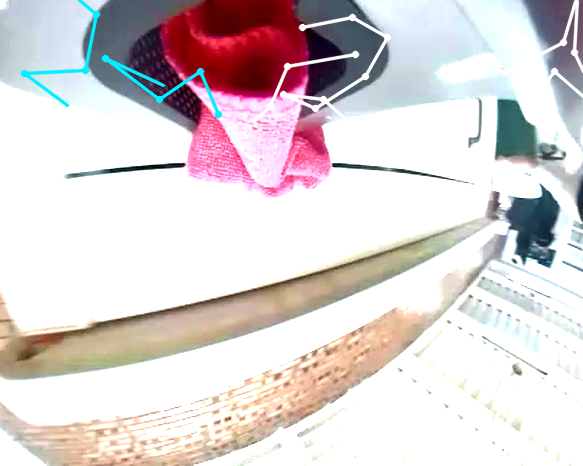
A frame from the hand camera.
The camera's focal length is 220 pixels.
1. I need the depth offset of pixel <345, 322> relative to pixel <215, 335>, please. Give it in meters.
0.074
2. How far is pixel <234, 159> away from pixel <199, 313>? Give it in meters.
0.103
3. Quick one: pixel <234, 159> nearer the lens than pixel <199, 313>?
Yes
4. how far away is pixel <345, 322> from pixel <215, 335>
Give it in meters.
0.121
